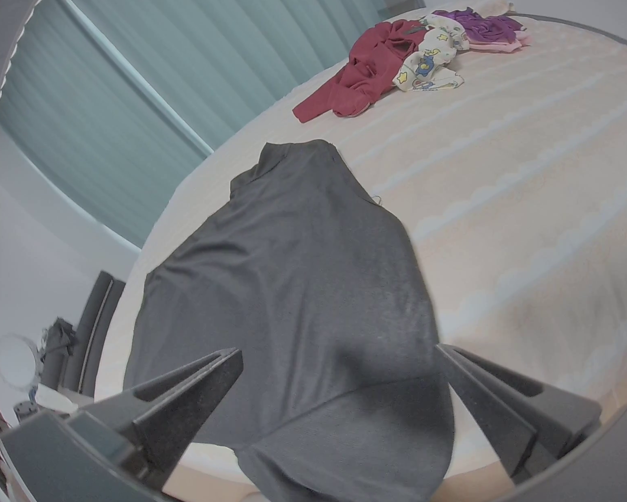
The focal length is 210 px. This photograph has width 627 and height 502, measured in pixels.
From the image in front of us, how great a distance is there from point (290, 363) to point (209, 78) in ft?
5.785

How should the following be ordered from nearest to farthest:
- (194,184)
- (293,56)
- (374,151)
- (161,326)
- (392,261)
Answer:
(392,261) < (374,151) < (161,326) < (194,184) < (293,56)

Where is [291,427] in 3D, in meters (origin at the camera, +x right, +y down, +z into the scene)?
(-0.020, 0.137, 0.137)

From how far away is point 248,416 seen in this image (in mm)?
158

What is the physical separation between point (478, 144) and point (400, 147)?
97 millimetres

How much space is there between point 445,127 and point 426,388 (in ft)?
0.919

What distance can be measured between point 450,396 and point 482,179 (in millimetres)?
181

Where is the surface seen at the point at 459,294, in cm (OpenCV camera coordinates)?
(10.0, 3.1, 12.4)

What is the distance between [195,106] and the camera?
49.57 inches

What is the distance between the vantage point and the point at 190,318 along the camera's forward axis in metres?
0.294

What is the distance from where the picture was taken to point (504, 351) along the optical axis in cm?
9.0

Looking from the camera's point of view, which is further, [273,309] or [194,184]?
[194,184]

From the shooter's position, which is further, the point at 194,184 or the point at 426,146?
the point at 194,184

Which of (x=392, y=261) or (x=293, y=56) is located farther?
(x=293, y=56)

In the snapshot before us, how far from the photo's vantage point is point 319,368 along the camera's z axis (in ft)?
0.489

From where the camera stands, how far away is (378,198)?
0.213 m

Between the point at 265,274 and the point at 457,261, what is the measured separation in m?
0.196

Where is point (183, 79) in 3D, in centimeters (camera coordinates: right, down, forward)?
(-95.0, -118.7, 109.1)

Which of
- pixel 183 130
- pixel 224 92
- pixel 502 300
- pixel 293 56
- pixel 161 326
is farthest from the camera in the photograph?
pixel 183 130

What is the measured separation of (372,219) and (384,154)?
0.367ft

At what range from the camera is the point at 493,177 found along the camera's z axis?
145 mm

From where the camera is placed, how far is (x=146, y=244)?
0.959 m

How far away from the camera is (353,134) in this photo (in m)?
0.320
